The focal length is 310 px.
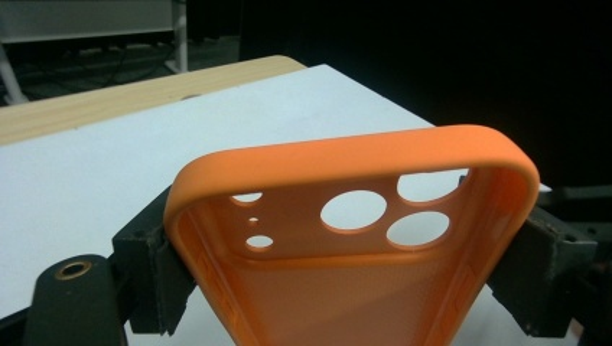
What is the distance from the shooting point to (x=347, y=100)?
466 mm

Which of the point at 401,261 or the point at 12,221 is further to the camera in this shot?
the point at 12,221

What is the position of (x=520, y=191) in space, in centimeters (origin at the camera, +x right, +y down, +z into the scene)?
(4.3, 0.4, 6.3)

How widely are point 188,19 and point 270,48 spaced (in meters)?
0.857

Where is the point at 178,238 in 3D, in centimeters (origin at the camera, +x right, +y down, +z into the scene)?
(-2.7, 1.4, 6.7)

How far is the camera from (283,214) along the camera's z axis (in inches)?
3.00

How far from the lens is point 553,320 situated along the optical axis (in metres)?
0.066

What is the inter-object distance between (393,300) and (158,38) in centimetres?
229.9

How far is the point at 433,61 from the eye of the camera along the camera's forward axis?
84.5 centimetres

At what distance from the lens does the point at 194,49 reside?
207.0 centimetres

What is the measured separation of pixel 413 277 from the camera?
3.39 inches

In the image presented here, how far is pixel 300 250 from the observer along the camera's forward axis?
0.271ft

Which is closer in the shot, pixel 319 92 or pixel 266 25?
pixel 319 92

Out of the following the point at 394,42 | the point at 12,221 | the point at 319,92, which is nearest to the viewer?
the point at 12,221

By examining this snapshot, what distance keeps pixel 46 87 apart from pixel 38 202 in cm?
162.3

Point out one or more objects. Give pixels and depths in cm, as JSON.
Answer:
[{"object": "soft orange silicone phone case", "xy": [347, 274], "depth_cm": 8.4}]

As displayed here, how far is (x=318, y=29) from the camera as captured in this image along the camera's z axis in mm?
1248
